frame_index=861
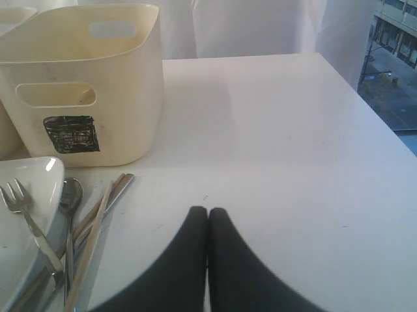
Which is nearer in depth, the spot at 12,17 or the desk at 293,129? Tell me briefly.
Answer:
Should be the desk at 293,129.
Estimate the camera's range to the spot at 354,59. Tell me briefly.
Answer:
Maybe 738 millimetres.
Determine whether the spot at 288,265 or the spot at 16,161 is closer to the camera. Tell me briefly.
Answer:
I'd say the spot at 288,265.
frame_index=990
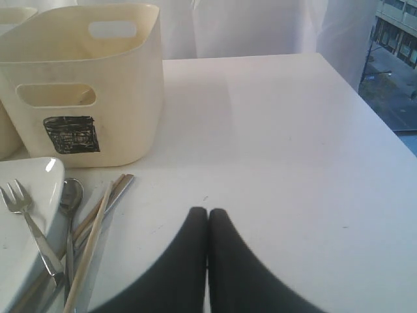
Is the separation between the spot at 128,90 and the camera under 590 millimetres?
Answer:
Yes.
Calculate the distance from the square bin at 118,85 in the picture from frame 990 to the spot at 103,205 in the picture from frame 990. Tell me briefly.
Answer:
Looks like 122 millimetres.
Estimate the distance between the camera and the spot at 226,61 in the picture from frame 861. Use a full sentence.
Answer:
The spot at 226,61 in the picture from frame 861 sits about 660 millimetres away.
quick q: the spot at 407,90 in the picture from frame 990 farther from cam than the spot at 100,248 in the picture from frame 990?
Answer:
Yes.
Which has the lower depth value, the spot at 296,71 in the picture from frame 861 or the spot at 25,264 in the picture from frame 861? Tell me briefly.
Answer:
That's the spot at 25,264 in the picture from frame 861.
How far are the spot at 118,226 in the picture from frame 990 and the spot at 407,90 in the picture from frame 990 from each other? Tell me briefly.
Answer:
Around 2146 millimetres.
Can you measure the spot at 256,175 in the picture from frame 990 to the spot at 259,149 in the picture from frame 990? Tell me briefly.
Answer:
49 millimetres or so.
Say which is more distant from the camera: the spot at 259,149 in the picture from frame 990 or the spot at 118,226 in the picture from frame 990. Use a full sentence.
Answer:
The more distant is the spot at 259,149 in the picture from frame 990.
